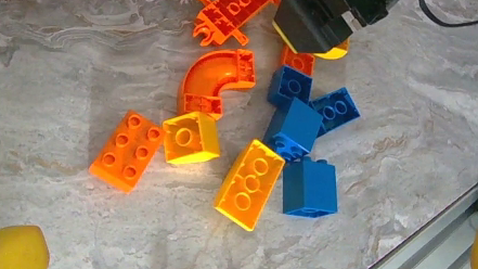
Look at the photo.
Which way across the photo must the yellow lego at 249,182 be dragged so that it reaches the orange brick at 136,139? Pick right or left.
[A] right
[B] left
B

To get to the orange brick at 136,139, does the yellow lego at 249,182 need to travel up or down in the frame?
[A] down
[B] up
B

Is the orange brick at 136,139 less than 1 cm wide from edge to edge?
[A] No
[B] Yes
A

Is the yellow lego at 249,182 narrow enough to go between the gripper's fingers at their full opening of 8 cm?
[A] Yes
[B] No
A

